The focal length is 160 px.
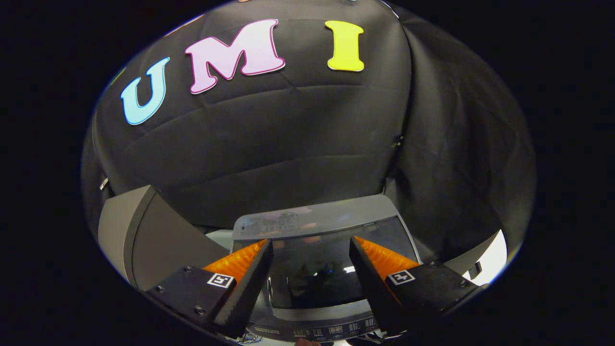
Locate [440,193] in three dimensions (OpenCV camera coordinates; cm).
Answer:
(63.6, 8.1, 57.5)

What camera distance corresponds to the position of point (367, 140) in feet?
2.260

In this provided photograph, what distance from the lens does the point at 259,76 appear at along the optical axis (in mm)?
411

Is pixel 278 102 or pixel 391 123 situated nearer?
pixel 278 102

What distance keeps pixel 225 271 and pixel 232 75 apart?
24.05 inches

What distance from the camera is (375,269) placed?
0.086m

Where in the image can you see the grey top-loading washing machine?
[317, 223]

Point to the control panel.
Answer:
(331, 330)

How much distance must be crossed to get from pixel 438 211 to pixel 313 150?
29.20 inches

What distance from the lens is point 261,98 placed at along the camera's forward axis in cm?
47.2

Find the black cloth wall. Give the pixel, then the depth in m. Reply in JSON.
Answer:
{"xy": [288, 143], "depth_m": 0.618}

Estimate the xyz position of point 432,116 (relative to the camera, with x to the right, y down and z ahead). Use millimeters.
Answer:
(520, -310, 464)

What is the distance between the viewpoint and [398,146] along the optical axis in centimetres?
74.9

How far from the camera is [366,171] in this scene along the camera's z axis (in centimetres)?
81.6

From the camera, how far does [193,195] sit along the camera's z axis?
64.4 cm

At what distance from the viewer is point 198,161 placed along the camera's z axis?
0.549 meters

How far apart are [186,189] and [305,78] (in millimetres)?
786

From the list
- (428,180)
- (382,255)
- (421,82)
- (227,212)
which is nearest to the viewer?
(382,255)

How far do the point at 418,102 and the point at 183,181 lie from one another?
1.173m

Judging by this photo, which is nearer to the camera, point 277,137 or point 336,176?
point 277,137
